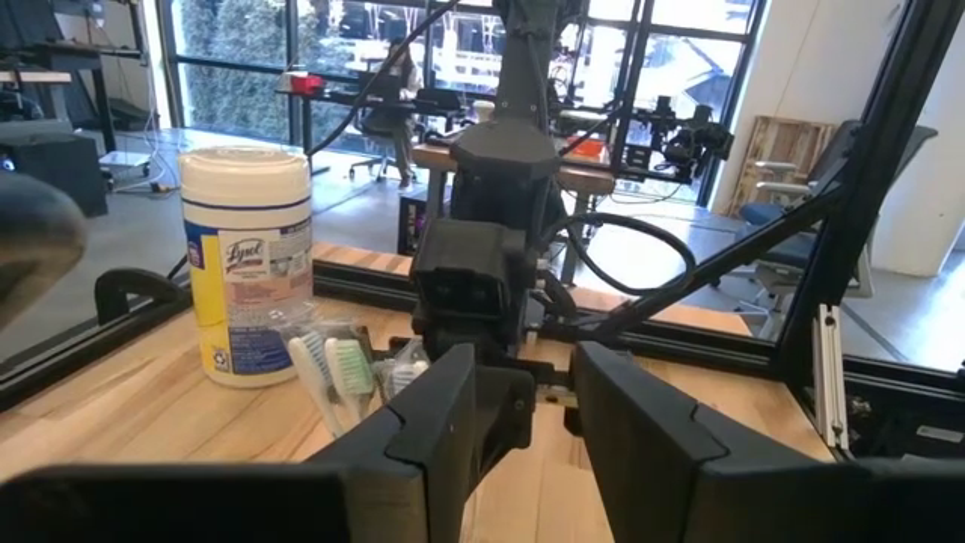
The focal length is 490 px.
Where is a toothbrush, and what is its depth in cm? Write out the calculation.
Location: (347, 359)
Endpoints: (333, 384), (370, 371)
Size in pixels = sqrt((370 - 333)**2 + (384 - 371)**2) = 39 px
Physical size ~ 2.1 cm
Distance = focal length * physical size / size in pixels = 490 * 2.1 / 39 = 26.4 cm
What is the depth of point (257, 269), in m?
0.426
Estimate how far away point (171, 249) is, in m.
2.806
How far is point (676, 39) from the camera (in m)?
4.199
